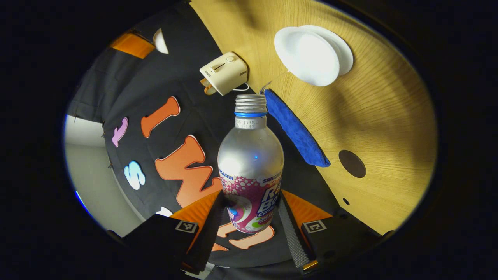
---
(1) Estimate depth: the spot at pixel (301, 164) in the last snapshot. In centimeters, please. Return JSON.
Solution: {"value_cm": 51.0}
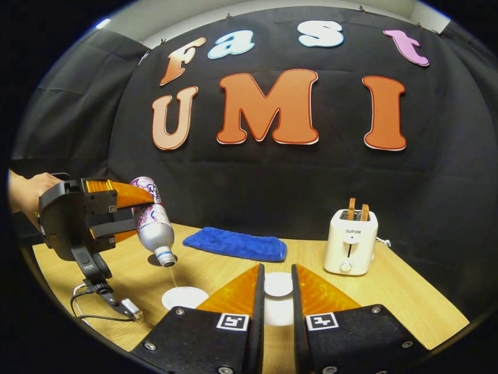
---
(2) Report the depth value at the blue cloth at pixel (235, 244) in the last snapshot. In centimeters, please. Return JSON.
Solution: {"value_cm": 59.5}
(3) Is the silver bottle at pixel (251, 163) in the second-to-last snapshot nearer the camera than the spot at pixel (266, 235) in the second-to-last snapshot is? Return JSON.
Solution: {"value": true}
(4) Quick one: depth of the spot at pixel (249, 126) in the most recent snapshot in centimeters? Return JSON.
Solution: {"value_cm": 62.8}
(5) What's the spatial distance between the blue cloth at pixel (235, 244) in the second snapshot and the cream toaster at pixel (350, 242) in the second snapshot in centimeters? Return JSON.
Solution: {"value_cm": 38.2}
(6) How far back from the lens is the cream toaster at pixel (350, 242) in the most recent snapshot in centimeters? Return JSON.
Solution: {"value_cm": 33.8}
